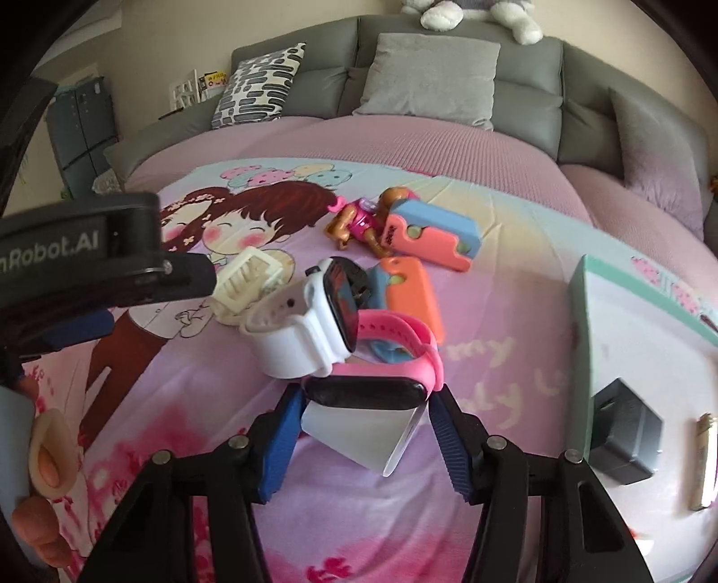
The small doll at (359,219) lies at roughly 20 centimeters from the camera.
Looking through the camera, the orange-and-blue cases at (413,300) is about 16 centimeters away.
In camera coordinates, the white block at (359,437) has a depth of 9 centimeters.
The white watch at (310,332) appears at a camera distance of 8 centimeters.
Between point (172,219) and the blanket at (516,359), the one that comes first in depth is the blanket at (516,359).
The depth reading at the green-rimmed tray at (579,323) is 14 centimeters.
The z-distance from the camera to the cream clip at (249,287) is 17 centimeters.
